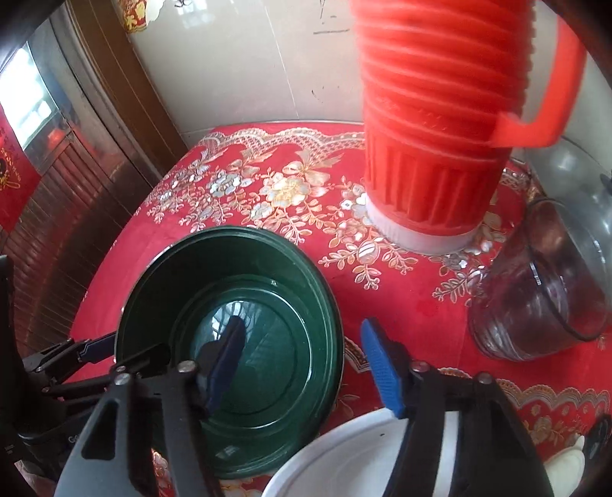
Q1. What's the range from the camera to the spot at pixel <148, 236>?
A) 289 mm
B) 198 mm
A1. A

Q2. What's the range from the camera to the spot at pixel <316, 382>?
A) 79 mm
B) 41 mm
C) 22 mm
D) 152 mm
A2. D

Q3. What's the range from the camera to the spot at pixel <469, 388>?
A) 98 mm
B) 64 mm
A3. B

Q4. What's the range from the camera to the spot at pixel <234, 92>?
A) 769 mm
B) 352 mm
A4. B

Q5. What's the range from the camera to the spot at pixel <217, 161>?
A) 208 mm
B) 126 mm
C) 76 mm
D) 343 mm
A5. D

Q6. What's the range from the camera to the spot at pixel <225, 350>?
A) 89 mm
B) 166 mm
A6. A

